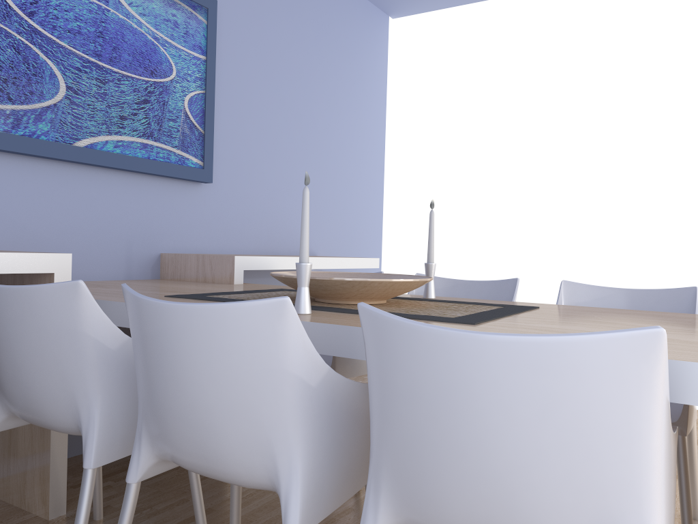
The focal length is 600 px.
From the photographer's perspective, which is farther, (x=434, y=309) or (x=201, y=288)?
(x=201, y=288)

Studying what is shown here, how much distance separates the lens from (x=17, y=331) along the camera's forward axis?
4.58ft

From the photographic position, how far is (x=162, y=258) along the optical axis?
282 cm

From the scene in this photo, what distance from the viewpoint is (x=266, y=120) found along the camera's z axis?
11.3 feet

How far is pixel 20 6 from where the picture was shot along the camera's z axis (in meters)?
2.16

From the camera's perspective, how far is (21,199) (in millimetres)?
2257

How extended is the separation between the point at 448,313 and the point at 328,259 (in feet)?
5.56

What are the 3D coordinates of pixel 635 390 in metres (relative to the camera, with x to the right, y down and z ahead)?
(0.36, 0.16, 0.76)

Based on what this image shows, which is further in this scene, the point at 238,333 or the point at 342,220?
the point at 342,220

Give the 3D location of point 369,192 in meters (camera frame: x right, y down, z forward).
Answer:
(0.15, -0.52, 4.49)

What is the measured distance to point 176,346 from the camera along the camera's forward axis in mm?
1112

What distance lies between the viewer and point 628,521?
78cm

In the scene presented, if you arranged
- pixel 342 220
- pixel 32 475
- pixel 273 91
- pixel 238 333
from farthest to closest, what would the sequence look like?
1. pixel 342 220
2. pixel 273 91
3. pixel 32 475
4. pixel 238 333

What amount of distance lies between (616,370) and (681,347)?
1.40 feet

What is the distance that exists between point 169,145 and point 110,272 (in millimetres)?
634

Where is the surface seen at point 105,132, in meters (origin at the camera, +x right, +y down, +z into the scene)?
(-1.00, -0.53, 2.48)

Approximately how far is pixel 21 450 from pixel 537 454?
1811 mm

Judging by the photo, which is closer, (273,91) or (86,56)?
(86,56)

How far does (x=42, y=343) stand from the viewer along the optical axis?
138 centimetres

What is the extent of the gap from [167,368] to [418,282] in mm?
786

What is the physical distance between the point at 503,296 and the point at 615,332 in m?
1.63

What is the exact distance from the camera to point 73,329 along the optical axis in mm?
1359

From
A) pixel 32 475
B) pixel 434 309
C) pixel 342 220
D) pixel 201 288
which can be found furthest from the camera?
pixel 342 220
